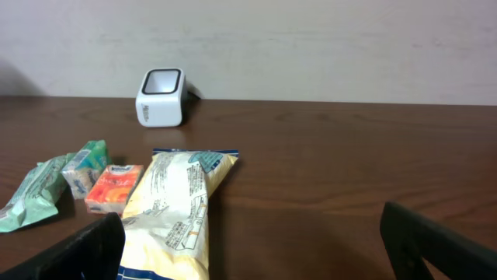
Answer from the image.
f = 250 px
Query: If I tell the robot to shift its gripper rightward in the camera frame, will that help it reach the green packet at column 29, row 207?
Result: No
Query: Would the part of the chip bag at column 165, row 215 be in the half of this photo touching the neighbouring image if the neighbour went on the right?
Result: No
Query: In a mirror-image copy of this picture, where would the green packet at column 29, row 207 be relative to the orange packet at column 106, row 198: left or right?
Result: Right
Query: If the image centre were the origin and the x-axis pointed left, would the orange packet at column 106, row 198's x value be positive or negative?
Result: Positive
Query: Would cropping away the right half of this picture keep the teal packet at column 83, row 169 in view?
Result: Yes
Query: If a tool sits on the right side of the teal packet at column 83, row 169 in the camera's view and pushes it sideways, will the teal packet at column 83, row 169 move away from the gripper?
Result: Yes
